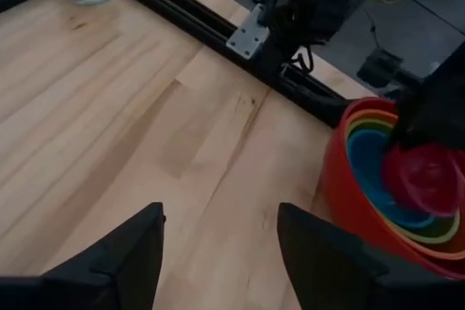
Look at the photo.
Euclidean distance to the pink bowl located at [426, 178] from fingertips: 40.0 centimetres
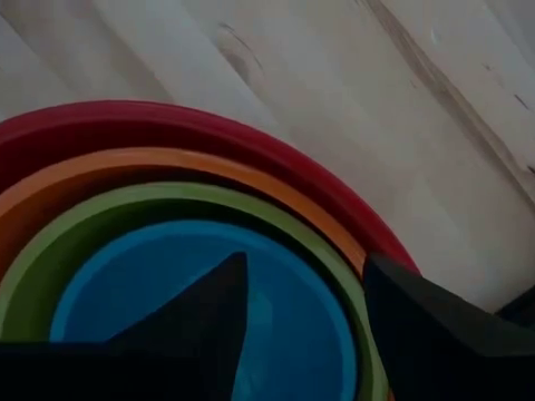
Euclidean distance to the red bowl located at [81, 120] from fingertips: 10.2 centimetres
